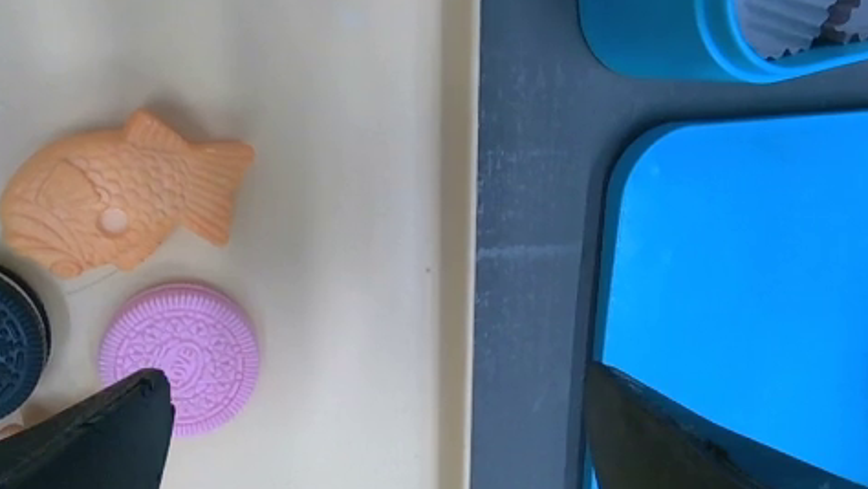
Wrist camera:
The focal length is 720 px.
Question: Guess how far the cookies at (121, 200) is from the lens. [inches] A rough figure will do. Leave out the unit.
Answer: 7

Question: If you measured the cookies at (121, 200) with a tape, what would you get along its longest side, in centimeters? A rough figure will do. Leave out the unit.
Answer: 6

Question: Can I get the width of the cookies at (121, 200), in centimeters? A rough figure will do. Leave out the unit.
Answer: 3

